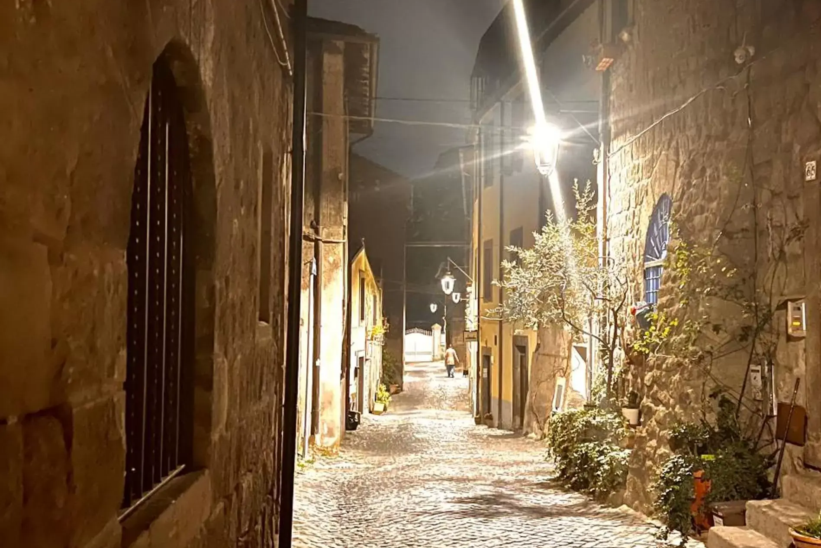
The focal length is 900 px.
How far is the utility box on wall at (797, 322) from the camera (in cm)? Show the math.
Opposite edges: (795, 300), (796, 339)
Real size ≈ 31.6 cm
Size in pixels = √((796 - 795)² + (339 - 300)²) = 39 px
Distance = focal length · real size / size in pixels = 900 · 31.6 / 39 = 729.2 cm
